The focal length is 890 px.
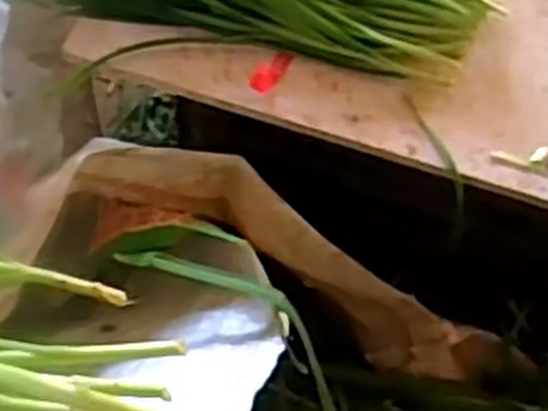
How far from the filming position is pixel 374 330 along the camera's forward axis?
772 mm

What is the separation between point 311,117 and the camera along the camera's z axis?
2.313ft

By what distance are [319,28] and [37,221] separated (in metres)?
0.267

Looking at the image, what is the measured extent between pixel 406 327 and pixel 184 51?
28.6 cm

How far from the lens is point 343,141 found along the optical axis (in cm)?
70.2

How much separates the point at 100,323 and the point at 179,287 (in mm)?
89

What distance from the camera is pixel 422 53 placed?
71.3 cm

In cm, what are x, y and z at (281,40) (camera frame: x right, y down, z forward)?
(0.4, -13.3, 71.3)

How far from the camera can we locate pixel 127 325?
73.8 cm

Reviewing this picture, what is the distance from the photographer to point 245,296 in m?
0.695

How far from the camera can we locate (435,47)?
0.732 meters

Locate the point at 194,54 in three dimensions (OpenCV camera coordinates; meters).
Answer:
(-0.066, -0.123, 0.713)

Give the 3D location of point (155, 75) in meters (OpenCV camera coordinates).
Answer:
(-0.096, -0.104, 0.706)

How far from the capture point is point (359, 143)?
700 millimetres

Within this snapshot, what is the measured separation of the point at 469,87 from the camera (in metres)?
0.723
